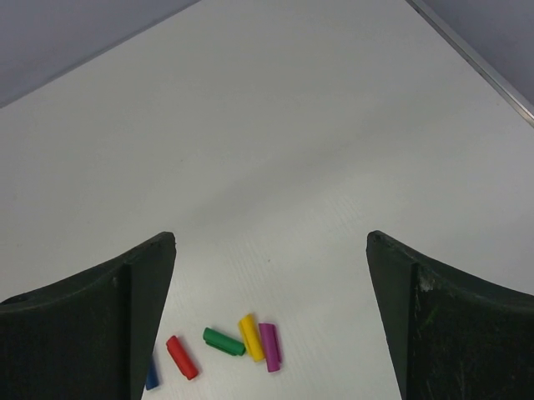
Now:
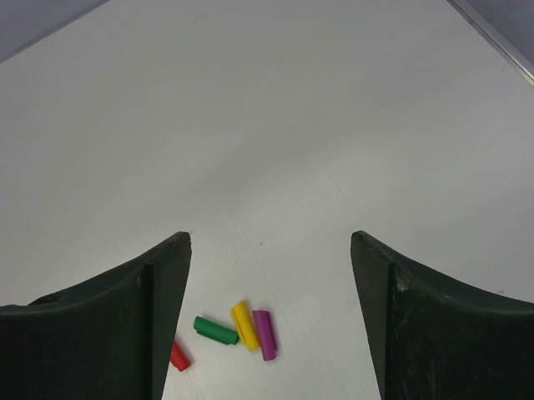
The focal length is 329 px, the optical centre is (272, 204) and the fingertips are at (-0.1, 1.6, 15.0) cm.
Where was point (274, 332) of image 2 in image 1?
[279, 344]
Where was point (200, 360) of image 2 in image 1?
[208, 370]
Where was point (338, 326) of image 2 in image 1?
[340, 340]
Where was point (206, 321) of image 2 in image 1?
[215, 332]
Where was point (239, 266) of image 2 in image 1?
[247, 281]
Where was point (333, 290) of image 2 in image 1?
[336, 305]
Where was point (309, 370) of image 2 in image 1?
[312, 382]
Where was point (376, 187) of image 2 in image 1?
[379, 209]
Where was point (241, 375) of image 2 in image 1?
[246, 385]
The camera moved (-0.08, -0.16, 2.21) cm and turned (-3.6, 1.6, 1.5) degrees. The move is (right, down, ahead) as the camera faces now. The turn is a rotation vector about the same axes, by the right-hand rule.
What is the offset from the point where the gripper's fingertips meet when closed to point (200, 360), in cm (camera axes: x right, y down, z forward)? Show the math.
Same point in image 1: (208, 370)
Lens distortion: small
Corrected for the turn = (208, 370) rotated by (3.6, -1.6, -1.5) degrees = (204, 347)
Parallax in y = 347 - 360 = -13 px
Pixels from centre = 347 - 204 = 143 px
Depth = (focal length * move down - pixels from centre * move ahead) / parallax = (329 * (-0.16) - 143 * 2.21) / (-13) = (-52.64 - 316.03) / (-13) = -368.67 / (-13) = 28.4 cm
Right of the camera ~ -6.3 cm
Down from the camera ~ 13.6 cm
From the fingertips = (right, down, depth) - fingertips = (-6.3, 13.6, 28.4) - (-0.1, 1.6, 15.0) = (-6.2, 12.0, 13.4) cm
Between the fingers? no
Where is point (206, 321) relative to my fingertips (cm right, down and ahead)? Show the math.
Same point in image 1: (215, 332)
Lens distortion: small
Corrected for the turn = (215, 332) rotated by (3.6, -1.6, -1.5) degrees = (210, 311)
Parallax in y = 311 - 321 = -10 px
Pixels from centre = 311 - 204 = 107 px
Depth = (focal length * move down - pixels from centre * move ahead) / parallax = (329 * (-0.16) - 107 * 2.21) / (-10) = (-52.64 - 236.47) / (-10) = -289.11 / (-10) = 28.9 cm
Right of the camera = (x - centre x) * depth / focal length = (206 - 272) * 28.9 / 329 = -5.8 cm
Down from the camera = (y - centre y) * depth / focal length = (321 - 204) * 28.9 / 329 = 10.3 cm
From the fingertips = (right, down, depth) - fingertips = (-5.8, 10.3, 28.9) - (-0.1, 1.6, 15.0) = (-5.7, 8.7, 13.9) cm
Between the fingers? no
